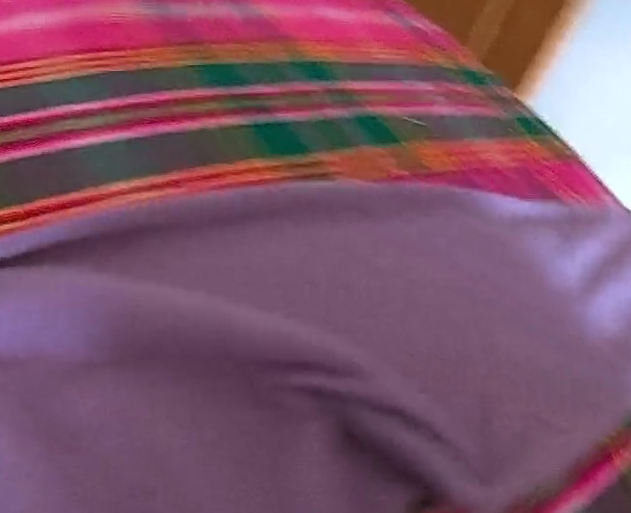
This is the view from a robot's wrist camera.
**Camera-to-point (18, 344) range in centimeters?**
18.6 cm

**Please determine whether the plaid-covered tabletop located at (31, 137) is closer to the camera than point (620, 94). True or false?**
true

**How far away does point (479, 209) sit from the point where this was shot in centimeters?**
34.7 cm

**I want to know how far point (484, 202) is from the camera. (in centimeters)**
35.5 cm

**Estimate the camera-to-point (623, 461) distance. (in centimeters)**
27.0 cm

